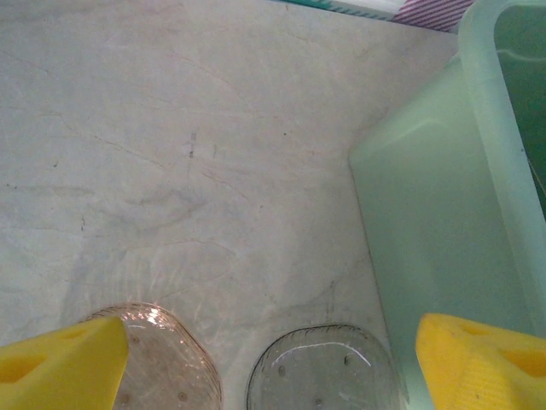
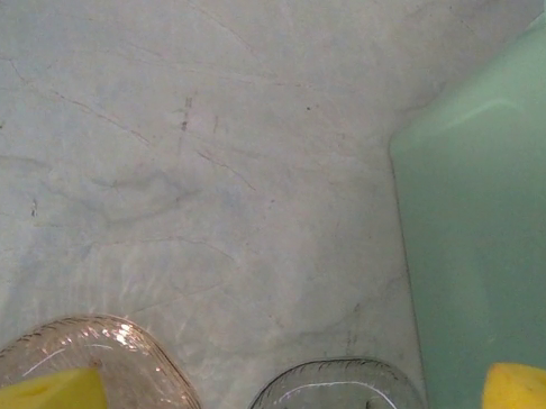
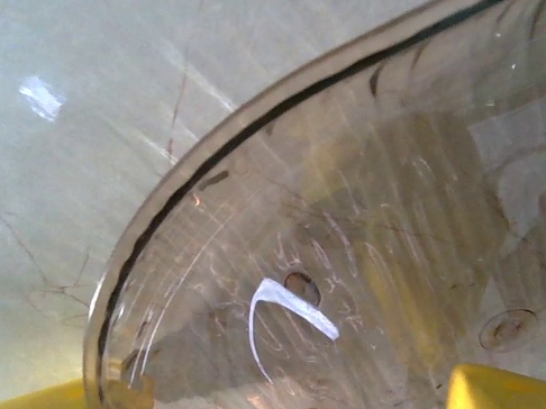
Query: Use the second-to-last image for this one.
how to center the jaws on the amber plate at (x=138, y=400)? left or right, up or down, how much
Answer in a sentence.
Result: In the wrist camera view, aligning the jaws with the amber plate at (x=138, y=400) takes a move of 3.9 inches left and 6.2 inches down.
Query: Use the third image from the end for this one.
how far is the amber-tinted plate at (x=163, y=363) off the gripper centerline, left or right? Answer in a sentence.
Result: The left/right gap between the gripper fingers and the amber-tinted plate at (x=163, y=363) measures 3.5 inches left.
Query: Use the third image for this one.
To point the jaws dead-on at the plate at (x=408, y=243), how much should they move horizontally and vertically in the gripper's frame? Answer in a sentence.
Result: In its own frame, the gripper should go toward the plate at (x=408, y=243) by 0.8 inches right and 1.4 inches up.
